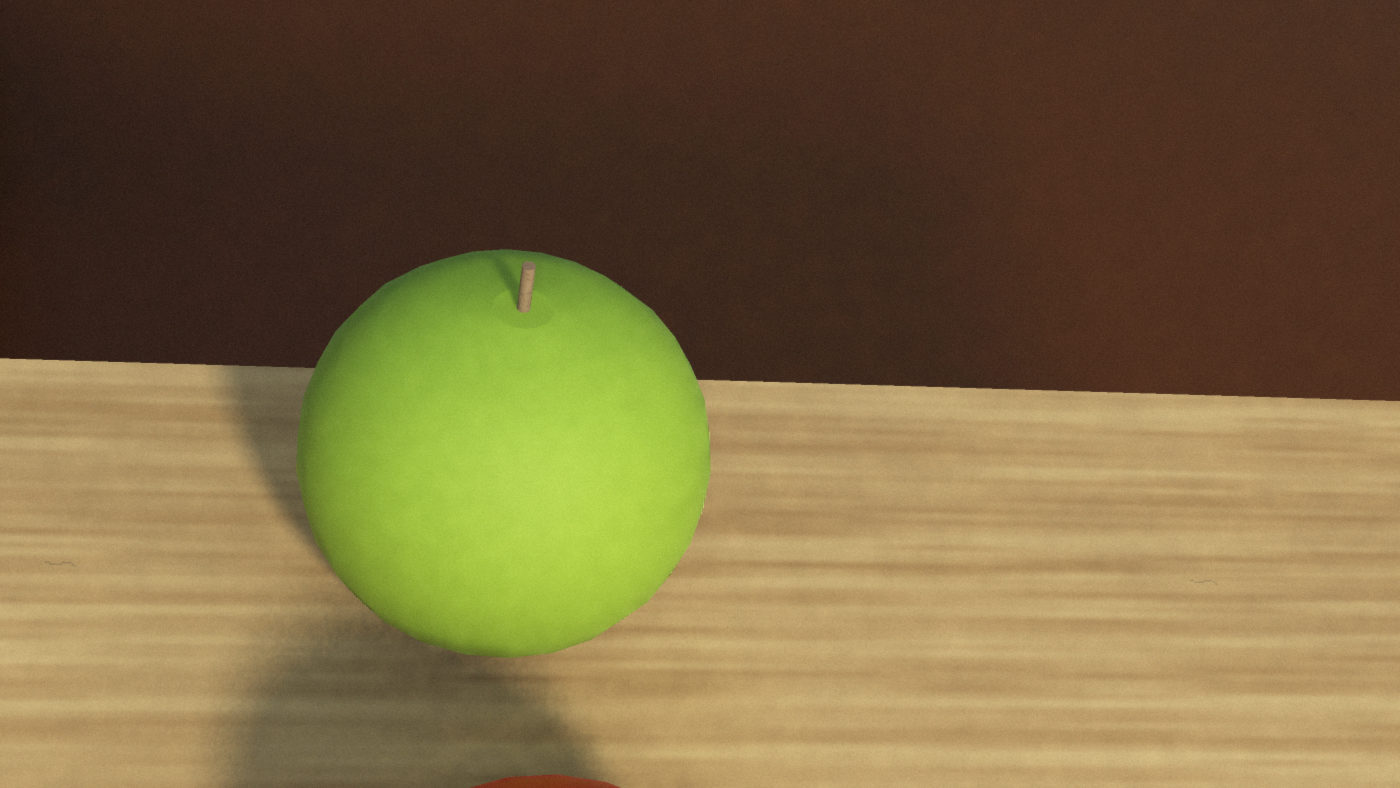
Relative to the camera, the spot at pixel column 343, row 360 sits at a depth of 18.0 inches.
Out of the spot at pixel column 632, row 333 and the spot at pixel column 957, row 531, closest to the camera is the spot at pixel column 632, row 333.
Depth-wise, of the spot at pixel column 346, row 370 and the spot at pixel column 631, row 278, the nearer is the spot at pixel column 346, row 370.
